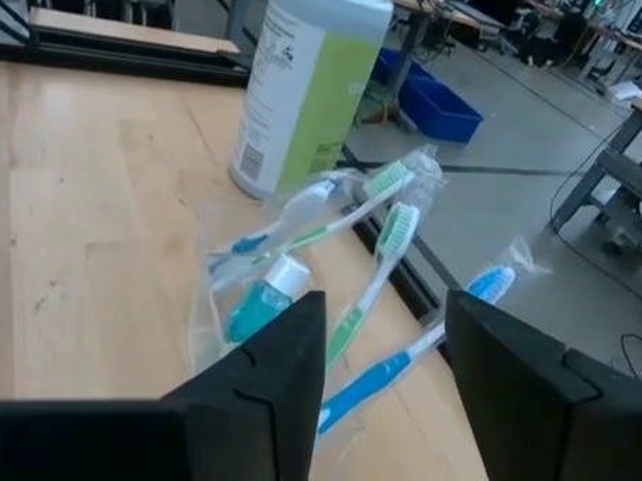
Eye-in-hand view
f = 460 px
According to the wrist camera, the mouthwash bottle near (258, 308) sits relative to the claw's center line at 8.9 cm down.
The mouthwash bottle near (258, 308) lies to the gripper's left.
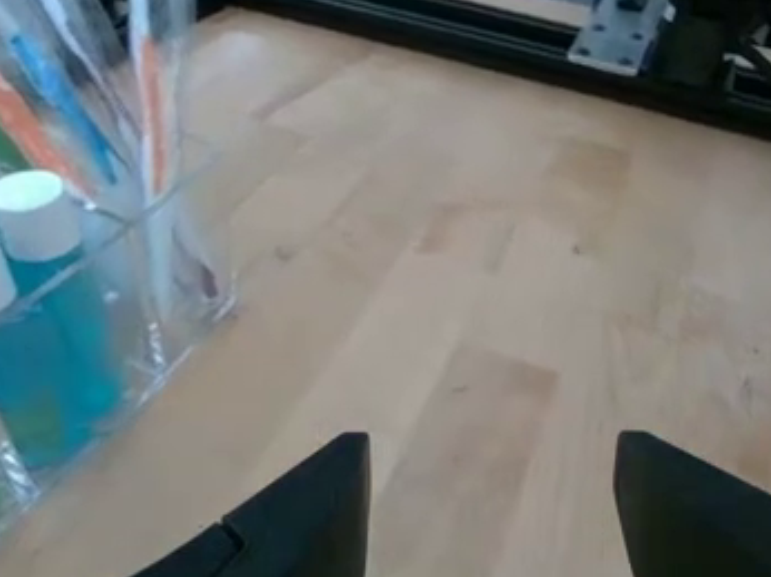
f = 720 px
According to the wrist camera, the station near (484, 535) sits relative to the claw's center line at 10.0 cm down.
